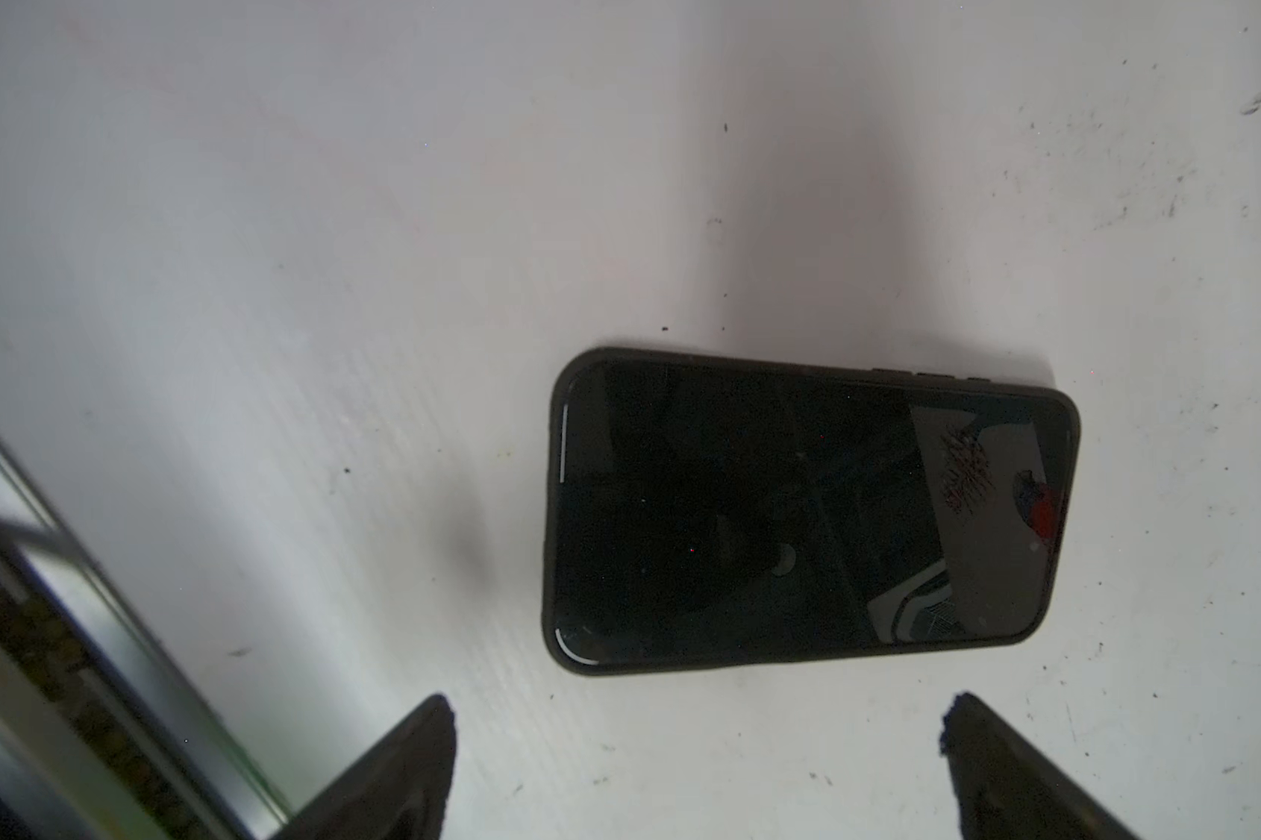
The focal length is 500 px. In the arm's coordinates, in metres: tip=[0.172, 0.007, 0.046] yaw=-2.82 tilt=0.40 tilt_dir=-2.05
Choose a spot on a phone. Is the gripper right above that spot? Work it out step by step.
Phone: pixel (786, 512)
Where the gripper would land: (653, 624)
Offset right in the picture ≈ 0.035 m
Offset up in the picture ≈ 0.024 m
Picture right, in the arm's axes = (cos(yaw), sin(yaw)) = (cos(-2.82), sin(-2.82)) = (-0.949, -0.316)
Picture up, in the arm's axes = (-sin(yaw), cos(yaw)) = (0.316, -0.949)
Move = offset right · picture right + offset up · picture up = 0.035 · (-0.949, -0.316) + 0.024 · (0.316, -0.949) = (-0.026, -0.034) m
Target = tip + move = (0.172, 0.007) + (-0.026, -0.034) = (0.146, -0.027) m
Length of the move = √((-0.026)² + (-0.034)²) = 0.043 m
Lined up (within 0.02 m)? 0.043 ≥ 0.02, so no
